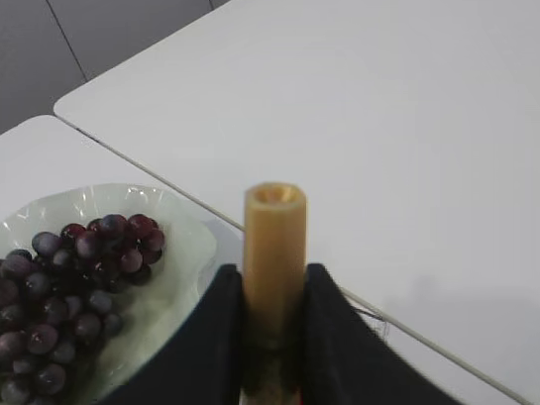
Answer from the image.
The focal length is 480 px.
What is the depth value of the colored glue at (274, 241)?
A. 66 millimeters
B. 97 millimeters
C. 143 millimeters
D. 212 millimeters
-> B
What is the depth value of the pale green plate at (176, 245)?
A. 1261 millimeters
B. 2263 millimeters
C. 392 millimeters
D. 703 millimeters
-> C
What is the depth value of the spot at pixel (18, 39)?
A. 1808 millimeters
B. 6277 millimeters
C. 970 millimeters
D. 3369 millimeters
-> C
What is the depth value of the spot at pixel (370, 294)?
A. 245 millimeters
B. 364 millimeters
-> B
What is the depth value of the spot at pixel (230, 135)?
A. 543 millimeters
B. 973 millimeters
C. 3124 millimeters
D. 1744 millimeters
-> A
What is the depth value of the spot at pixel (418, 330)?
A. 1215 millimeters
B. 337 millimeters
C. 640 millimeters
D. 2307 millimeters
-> B
